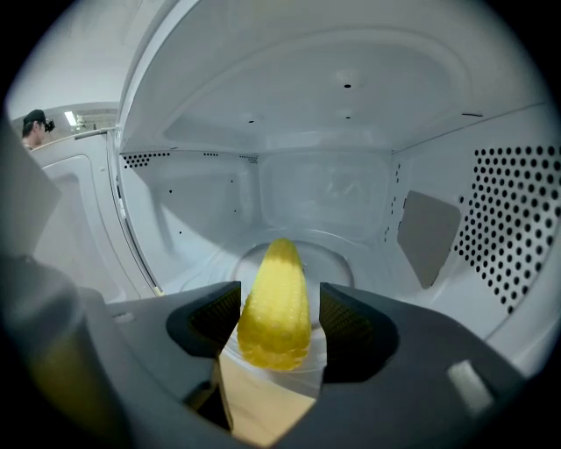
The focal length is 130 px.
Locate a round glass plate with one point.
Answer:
[332,250]

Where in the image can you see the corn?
(276, 299)

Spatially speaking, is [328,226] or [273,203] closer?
[328,226]

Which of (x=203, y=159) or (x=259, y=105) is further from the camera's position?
(x=203, y=159)

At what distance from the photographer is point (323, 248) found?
22.2 centimetres

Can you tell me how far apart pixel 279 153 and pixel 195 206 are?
0.196 m

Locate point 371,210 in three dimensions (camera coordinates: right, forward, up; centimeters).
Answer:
(17.1, 21.8, 2.2)

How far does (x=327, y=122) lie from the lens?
141 mm

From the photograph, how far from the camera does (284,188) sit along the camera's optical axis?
0.288 meters

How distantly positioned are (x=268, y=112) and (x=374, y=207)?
0.230 m

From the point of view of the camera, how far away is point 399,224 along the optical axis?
0.155 meters

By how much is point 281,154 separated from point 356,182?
16.1cm

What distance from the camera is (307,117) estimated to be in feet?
0.437

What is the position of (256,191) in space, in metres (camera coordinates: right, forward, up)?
(-0.056, 0.309, 0.072)

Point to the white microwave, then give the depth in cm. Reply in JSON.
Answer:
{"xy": [351, 176], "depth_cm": 22.0}

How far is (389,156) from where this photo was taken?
0.574 feet

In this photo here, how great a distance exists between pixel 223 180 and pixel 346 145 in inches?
8.98

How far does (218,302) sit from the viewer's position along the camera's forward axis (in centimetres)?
6.1

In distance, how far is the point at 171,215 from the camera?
0.531 feet

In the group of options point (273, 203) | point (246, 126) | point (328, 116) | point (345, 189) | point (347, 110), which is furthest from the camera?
point (273, 203)

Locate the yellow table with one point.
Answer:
(264,408)
